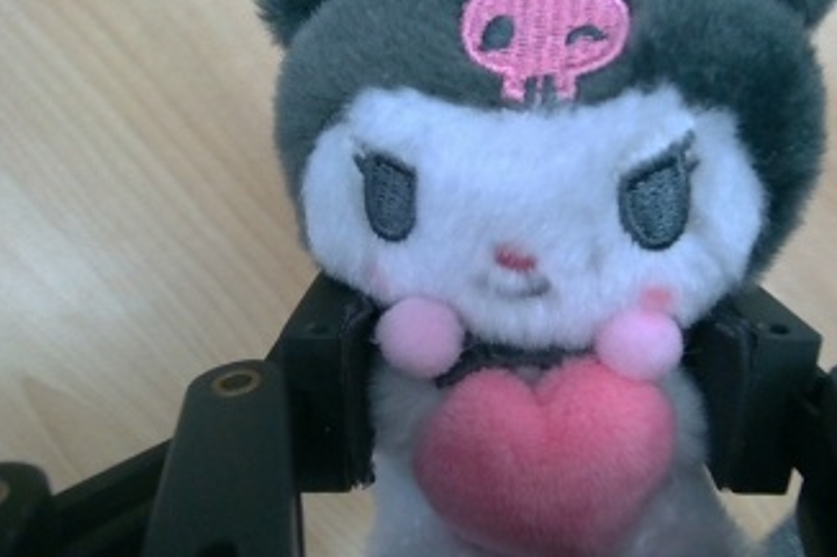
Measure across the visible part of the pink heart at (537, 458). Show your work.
True size ≈ 3.2 cm
Opposite edges: (417, 458), (668, 458)
Size in the image = 668 − 417 = 251 px
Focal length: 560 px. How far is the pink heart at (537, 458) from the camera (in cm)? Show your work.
Depth = focal length × true size / size in the image = 560 × 3.2 / 251 = 7.1 cm
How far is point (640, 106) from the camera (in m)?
0.066
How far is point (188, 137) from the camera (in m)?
0.263
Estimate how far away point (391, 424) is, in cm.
8.0
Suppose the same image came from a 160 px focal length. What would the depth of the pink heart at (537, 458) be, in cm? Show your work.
Depth = focal length × true size / size in the image = 160 × 3.2 / 251 = 2.0 cm
